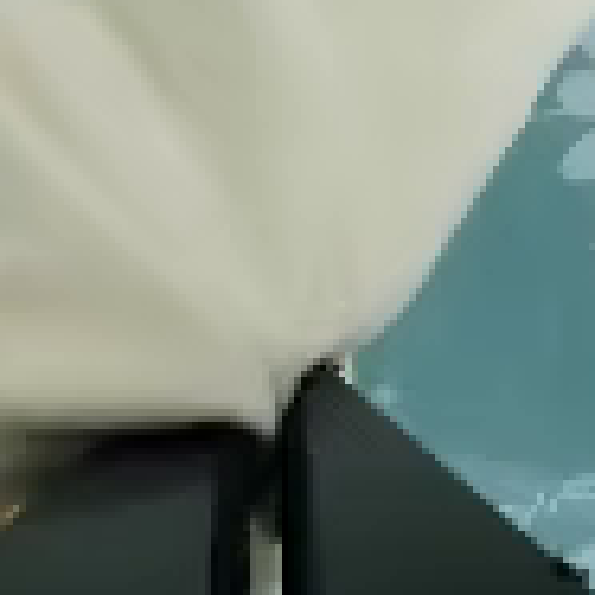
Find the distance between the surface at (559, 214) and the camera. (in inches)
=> Approx. 17.9 in
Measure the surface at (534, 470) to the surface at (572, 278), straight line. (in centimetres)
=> Approx. 5.8 cm
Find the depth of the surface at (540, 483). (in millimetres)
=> Approx. 465 mm
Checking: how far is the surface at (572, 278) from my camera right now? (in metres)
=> Approx. 0.461 m
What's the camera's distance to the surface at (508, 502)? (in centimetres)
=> Approx. 45.8 cm
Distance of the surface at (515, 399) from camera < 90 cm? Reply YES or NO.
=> YES
